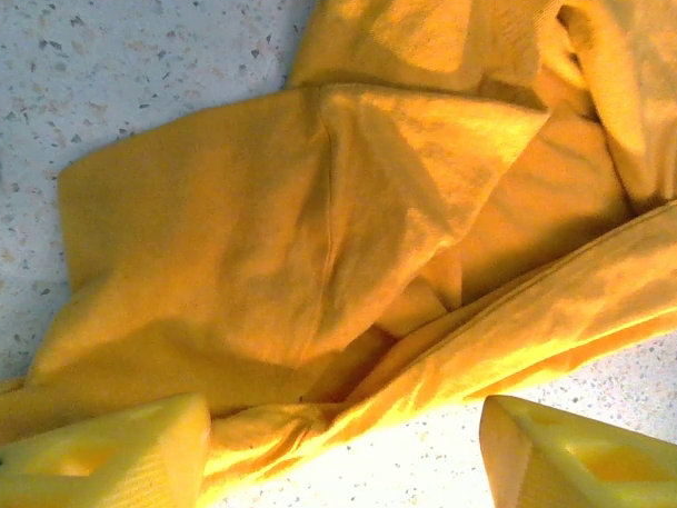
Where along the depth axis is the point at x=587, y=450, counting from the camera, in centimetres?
Roughly 6.9 centimetres
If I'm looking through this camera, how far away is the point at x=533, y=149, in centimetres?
Roughly 20.2 centimetres
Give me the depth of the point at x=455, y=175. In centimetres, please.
Roughly 16.5 centimetres
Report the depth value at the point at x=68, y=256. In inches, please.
Roughly 5.3 inches
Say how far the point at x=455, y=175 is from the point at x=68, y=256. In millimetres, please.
Roughly 136 millimetres
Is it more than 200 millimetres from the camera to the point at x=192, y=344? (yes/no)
No
